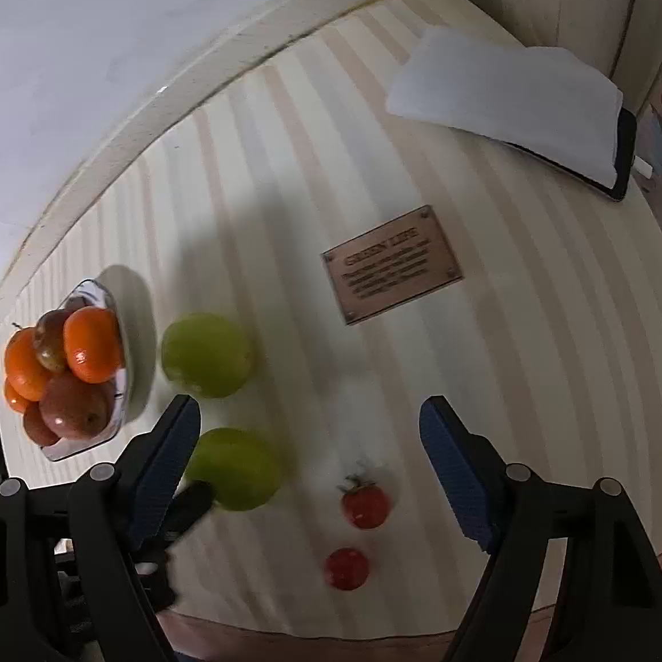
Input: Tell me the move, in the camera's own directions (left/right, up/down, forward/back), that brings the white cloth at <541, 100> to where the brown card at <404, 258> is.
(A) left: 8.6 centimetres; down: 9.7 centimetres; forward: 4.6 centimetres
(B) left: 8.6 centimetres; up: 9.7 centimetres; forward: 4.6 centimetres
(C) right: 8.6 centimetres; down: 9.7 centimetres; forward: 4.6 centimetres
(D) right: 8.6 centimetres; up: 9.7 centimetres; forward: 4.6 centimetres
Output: (A) left: 8.6 centimetres; down: 9.7 centimetres; forward: 4.6 centimetres
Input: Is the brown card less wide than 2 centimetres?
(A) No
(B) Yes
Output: (A) No
